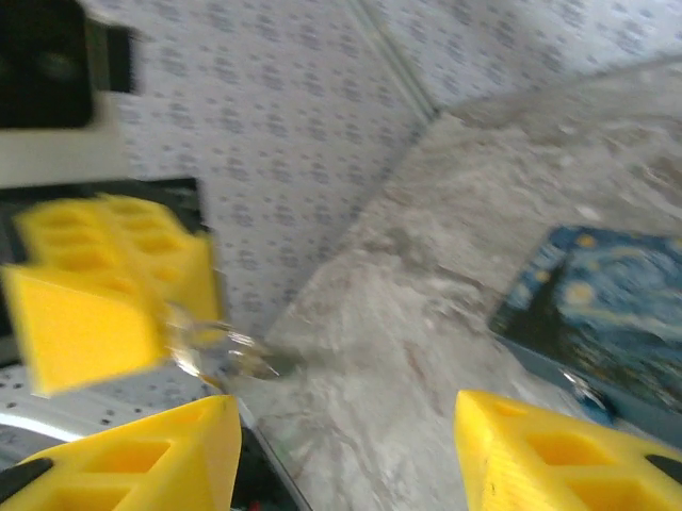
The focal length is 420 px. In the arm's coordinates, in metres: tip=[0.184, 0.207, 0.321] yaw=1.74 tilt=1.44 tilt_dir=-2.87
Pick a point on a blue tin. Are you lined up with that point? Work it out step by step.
Blue tin: at (613, 303)
Spot straight below the gripper: below the image
Gap right in the image ≈ 0.082 m
Gap up in the image ≈ 0.178 m
Image right, in the arm's axes = (cos(yaw), sin(yaw)) = (cos(1.74), sin(1.74)) = (-0.168, 0.986)
Image up, in the arm's axes = (-sin(yaw), cos(yaw)) = (-0.986, -0.168)
Move = gap right × image right + gap up × image up = 0.082 × (-0.168, 0.986) + 0.178 × (-0.986, -0.168) = (-0.189, 0.051) m
New position = tip + move = (0.184, 0.207) + (-0.189, 0.051) = (-0.005, 0.258) m
Distance to move = √((-0.189)² + 0.051²) = 0.196 m
Lined up (within 0.02 m)? 0.196 ≥ 0.02, so no
